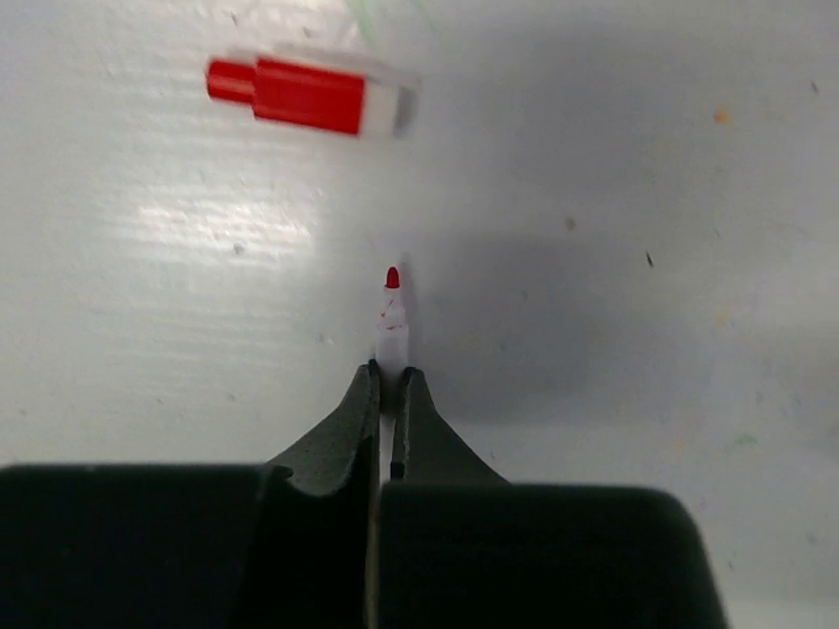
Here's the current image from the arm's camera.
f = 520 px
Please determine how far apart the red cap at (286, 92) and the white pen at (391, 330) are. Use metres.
~0.068 m
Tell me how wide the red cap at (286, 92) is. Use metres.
It measures about 0.012 m.
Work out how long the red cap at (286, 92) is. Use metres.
That's around 0.034 m.
